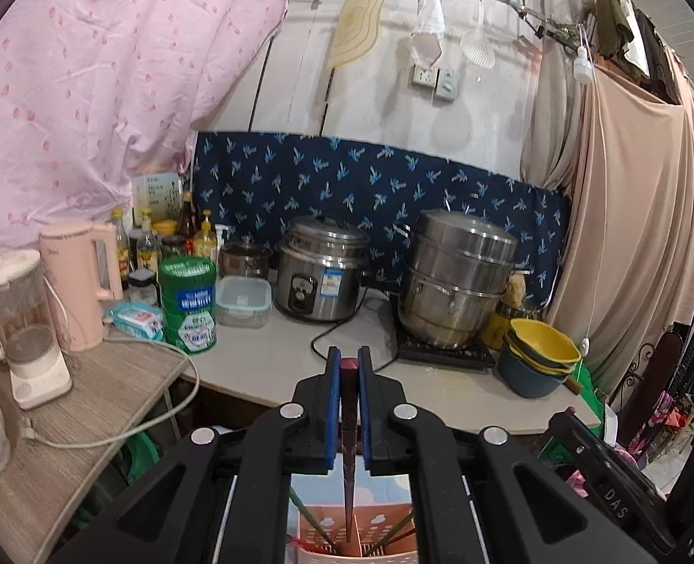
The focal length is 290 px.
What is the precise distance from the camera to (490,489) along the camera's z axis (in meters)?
0.047

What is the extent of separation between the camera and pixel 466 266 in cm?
61.9

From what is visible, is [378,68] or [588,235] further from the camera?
[378,68]

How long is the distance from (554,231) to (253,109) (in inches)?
48.89

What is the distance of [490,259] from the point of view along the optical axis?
60.6 cm

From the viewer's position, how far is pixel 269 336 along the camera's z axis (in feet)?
2.281

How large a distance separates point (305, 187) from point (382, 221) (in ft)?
0.945

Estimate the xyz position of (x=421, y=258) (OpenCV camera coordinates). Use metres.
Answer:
(0.180, -0.057, 0.687)

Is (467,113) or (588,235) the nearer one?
(588,235)

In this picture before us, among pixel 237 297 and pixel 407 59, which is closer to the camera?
pixel 237 297

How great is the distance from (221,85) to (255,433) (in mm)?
1155

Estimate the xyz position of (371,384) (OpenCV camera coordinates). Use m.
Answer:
(0.008, 0.034, 0.092)

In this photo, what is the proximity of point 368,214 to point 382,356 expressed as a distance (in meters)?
0.484

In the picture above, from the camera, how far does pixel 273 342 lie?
0.677 meters

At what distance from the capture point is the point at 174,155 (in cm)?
82.9

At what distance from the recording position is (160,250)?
738mm

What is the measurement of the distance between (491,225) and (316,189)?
0.581 meters

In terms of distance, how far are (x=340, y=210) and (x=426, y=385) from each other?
625 millimetres

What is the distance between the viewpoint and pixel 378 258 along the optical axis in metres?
1.036

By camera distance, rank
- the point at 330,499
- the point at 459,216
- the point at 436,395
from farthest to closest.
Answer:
1. the point at 459,216
2. the point at 436,395
3. the point at 330,499

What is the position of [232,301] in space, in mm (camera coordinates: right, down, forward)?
(-281, 49, 677)

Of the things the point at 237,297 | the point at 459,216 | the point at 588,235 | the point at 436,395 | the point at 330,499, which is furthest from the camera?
the point at 588,235

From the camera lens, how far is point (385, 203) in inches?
37.10
